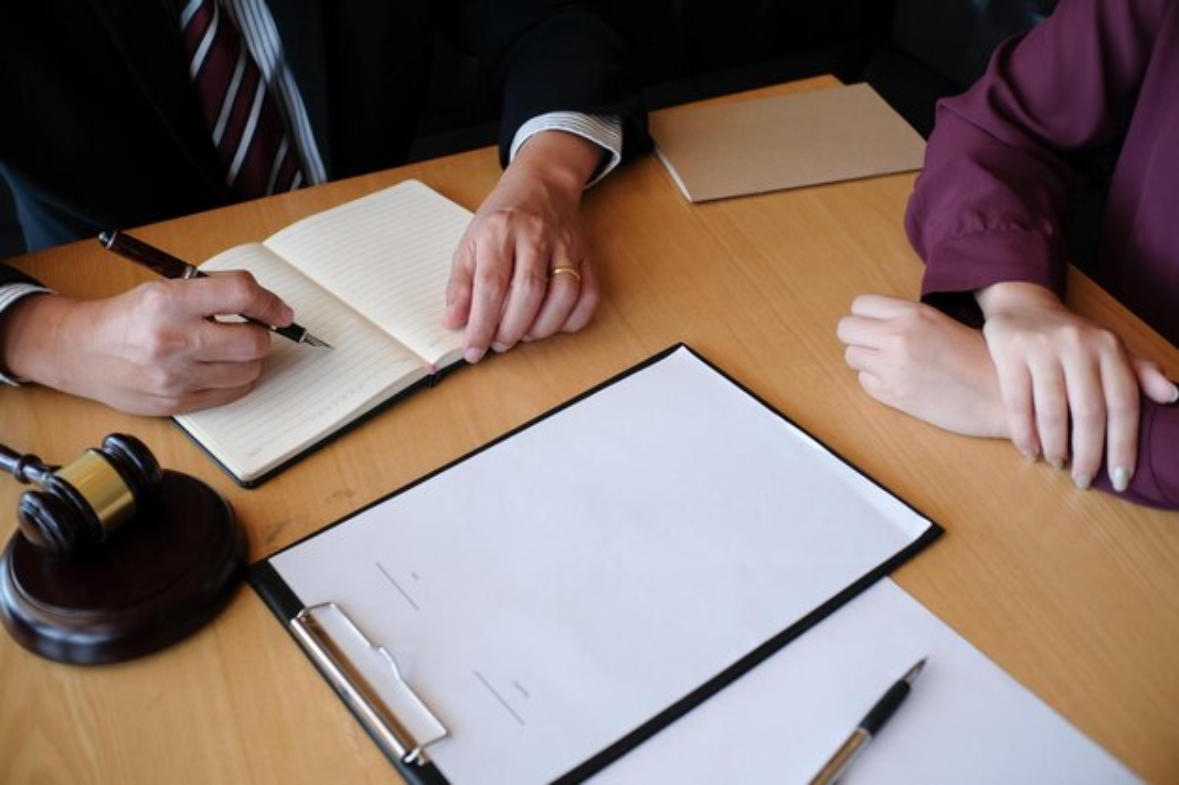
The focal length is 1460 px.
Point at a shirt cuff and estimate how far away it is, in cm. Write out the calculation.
Location: (582, 128)
Edge pixels: (520, 127), (620, 142)
Size in pixels = √((620 - 520)² + (142 - 127)²) = 101 px
Physical size ≈ 7.0 cm
Distance = focal length · physical size / size in pixels = 1460 · 7.0 / 101 = 101.2 cm
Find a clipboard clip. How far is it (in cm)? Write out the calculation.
Location: (368, 682)
Edge pixels: (304, 608), (428, 761)
Size in pixels = √((428 - 304)² + (761 - 608)²) = 197 px
Physical size ≈ 9.4 cm
Distance = focal length · physical size / size in pixels = 1460 · 9.4 / 197 = 69.7 cm
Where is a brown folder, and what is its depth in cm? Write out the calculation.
Location: (784, 142)
Edge pixels: (656, 151), (918, 134)
Size in pixels = √((918 - 656)² + (151 - 134)²) = 263 px
Physical size ≈ 18.9 cm
Distance = focal length · physical size / size in pixels = 1460 · 18.9 / 263 = 104.9 cm
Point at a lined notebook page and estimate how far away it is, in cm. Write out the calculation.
Location: (300, 375)
Edge pixels: (230, 471), (349, 309)
Size in pixels = √((349 - 230)² + (471 - 309)²) = 201 px
Physical size ≈ 11.5 cm
Distance = focal length · physical size / size in pixels = 1460 · 11.5 / 201 = 83.5 cm
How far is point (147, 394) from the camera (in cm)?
80.9
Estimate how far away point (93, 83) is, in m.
1.00
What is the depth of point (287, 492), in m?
0.79
